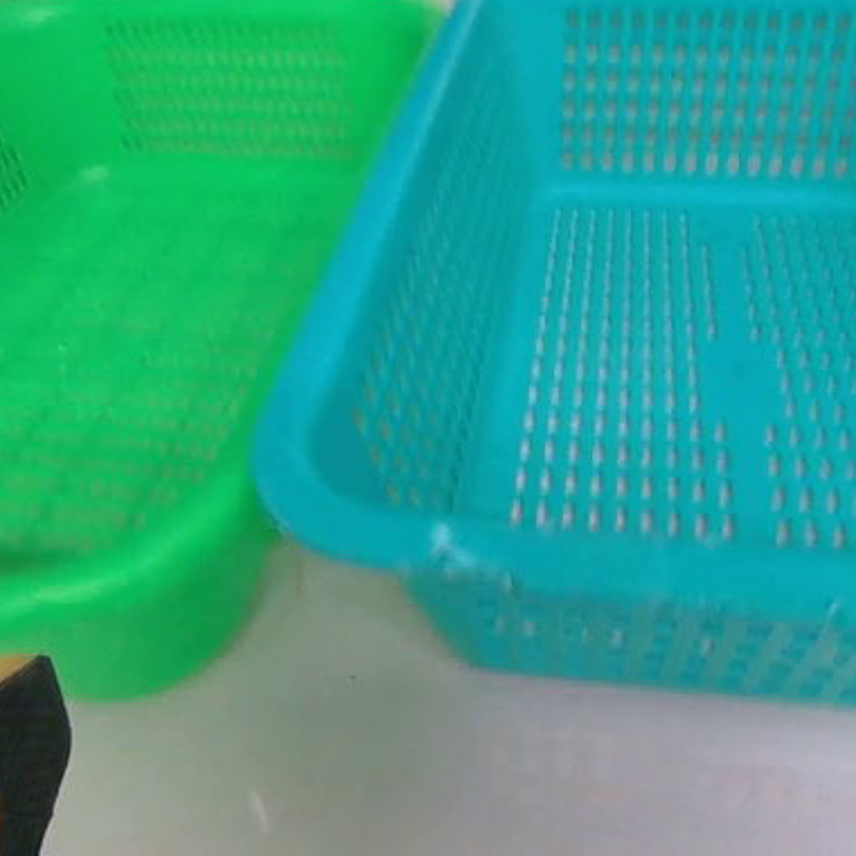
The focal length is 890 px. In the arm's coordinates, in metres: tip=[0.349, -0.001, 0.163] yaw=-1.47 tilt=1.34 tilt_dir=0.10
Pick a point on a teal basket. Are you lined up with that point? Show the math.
Teal basket: pixel (746, 348)
Spot straight below the gripper: below the image
Offset right in the image ≈ 0.104 m
Offset up in the image ≈ 0.235 m
Image right, in the arm's axes = (cos(yaw), sin(yaw)) = (cos(-1.47), sin(-1.47)) = (0.101, -0.995)
Image up, in the arm's axes = (-sin(yaw), cos(yaw)) = (0.995, 0.101)
Move = offset right × image right + offset up × image up = 0.104 × (0.101, -0.995) + 0.235 × (0.995, 0.101) = (0.244, -0.080) m
New position = tip + move = (0.349, -0.001) + (0.244, -0.080) = (0.593, -0.081) m
Length of the move = √(0.244² + (-0.080)²) = 0.257 m
Lined up (within 0.02 m)? 0.257 ≥ 0.02, so no
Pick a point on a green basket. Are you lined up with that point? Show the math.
Green basket: pixel (46, 233)
Spot straight below the gripper: below the image
Offset right in the image ≈ -0.227 m
Offset up in the image ≈ 0.344 m
Image right, in the arm's axes = (cos(yaw), sin(yaw)) = (cos(-1.47), sin(-1.47)) = (0.101, -0.995)
Image up, in the arm's axes = (-sin(yaw), cos(yaw)) = (0.995, 0.101)
Move = offset right × image right + offset up × image up = -0.227 × (0.101, -0.995) + 0.344 × (0.995, 0.101) = (0.319, 0.261) m
New position = tip + move = (0.349, -0.001) + (0.319, 0.261) = (0.668, 0.260) m
Length of the move = √(0.319² + 0.261²) = 0.412 m
Lined up (within 0.02 m)? 0.412 ≥ 0.02, so no
